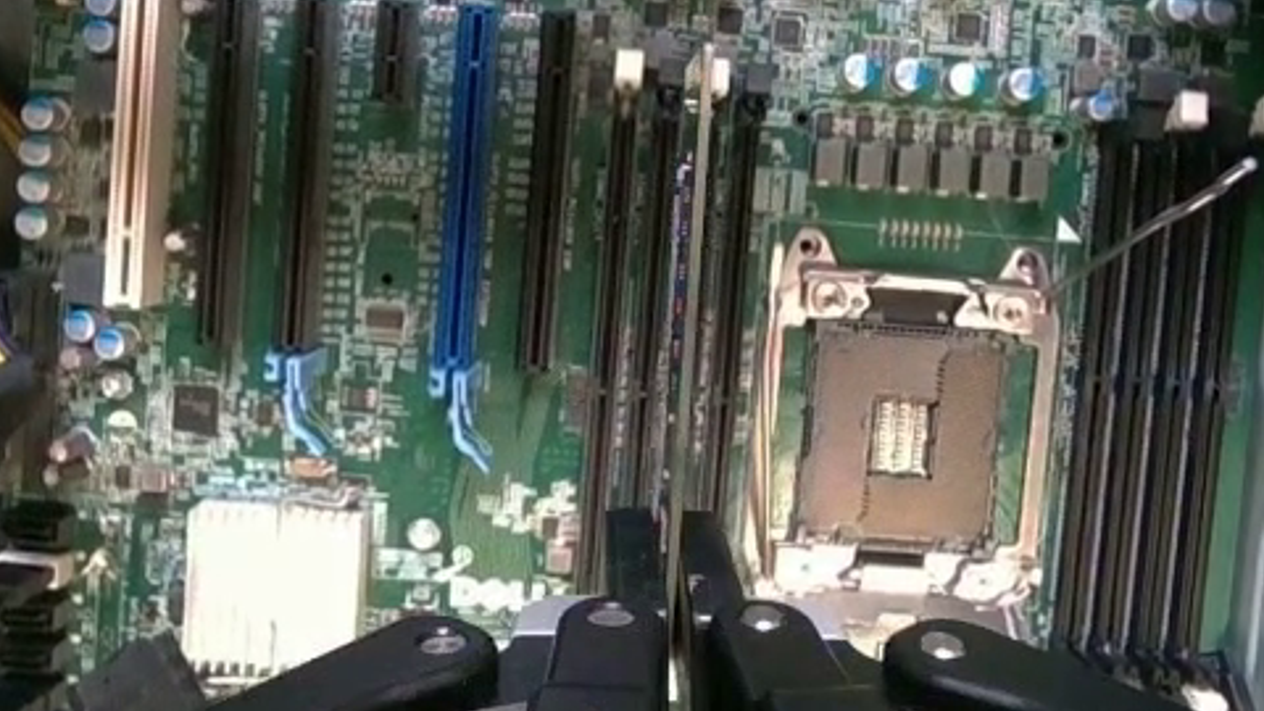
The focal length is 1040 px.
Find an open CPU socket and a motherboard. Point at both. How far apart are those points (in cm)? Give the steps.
Open CPU socket: pixel (901, 422), depth ~ 26.6 cm
Motherboard: pixel (372, 262), depth ~ 26.8 cm
Gap in the image plane ~ 14.2 cm
Depth gap = 26.8 - 26.6 = 0.2 cm
Straight-line distance = sqrt(gap in the image plane**2 + depth gap**2) = sqrt(14.2**2 + 0.2**2) = 14.2 cm
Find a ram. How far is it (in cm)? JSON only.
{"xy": [696, 277], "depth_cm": 25.8}
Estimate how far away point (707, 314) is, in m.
0.26
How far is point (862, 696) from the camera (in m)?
0.09
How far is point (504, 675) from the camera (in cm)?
10.8
